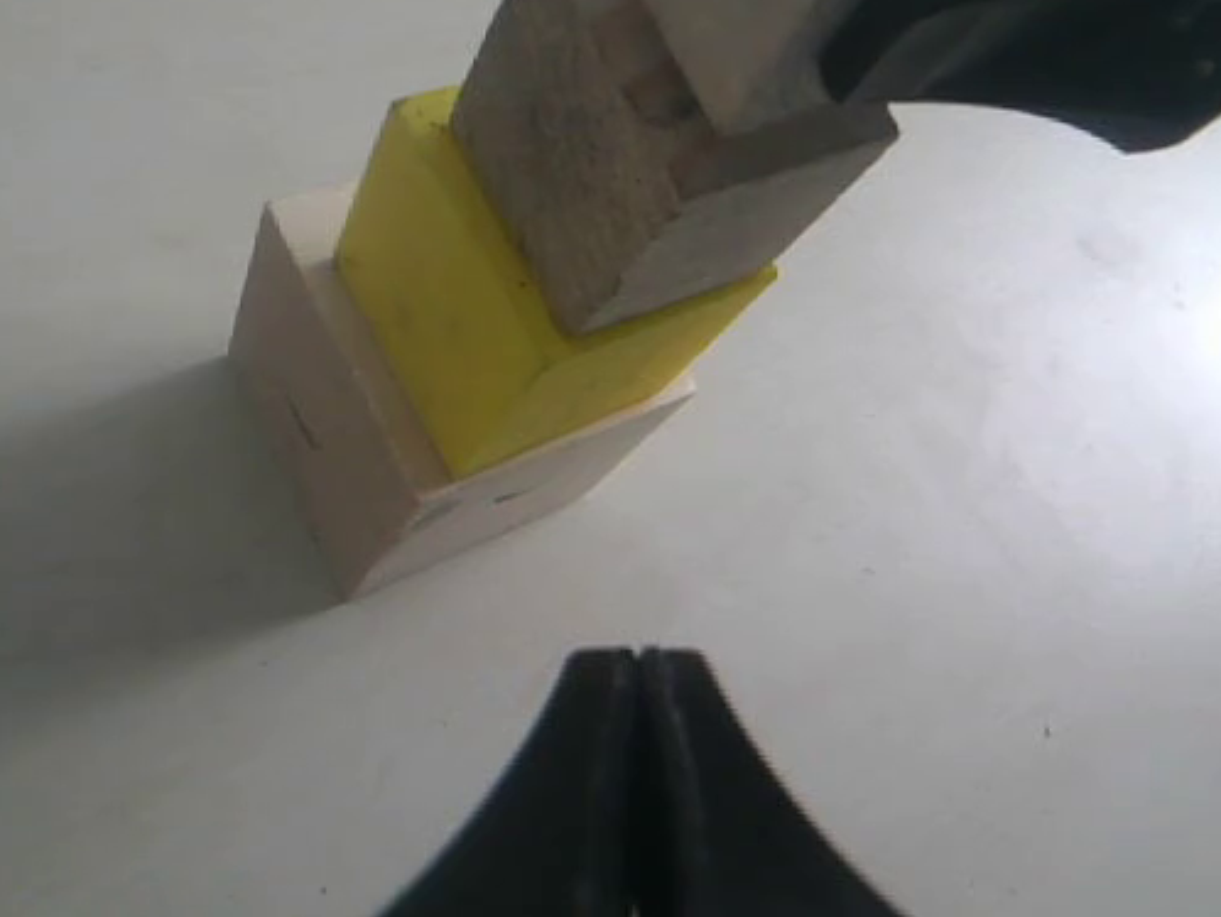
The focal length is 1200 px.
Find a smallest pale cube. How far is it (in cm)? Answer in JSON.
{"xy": [386, 508], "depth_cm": 27.8}
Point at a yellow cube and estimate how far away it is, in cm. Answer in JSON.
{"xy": [501, 386], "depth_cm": 23.3}
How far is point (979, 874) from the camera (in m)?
0.37
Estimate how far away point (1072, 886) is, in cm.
38.1
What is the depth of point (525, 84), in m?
0.20
